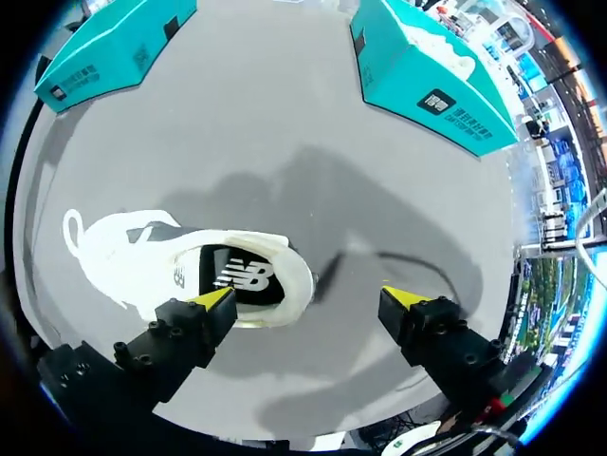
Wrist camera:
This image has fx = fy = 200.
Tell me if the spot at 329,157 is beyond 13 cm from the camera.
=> Yes.
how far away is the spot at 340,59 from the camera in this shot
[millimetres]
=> About 288 mm.
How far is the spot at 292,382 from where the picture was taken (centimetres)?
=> About 21.5 cm.
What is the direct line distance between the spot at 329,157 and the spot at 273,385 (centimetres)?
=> About 32.9 cm.
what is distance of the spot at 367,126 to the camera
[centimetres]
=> About 28.1 cm.
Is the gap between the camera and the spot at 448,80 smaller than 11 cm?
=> No.
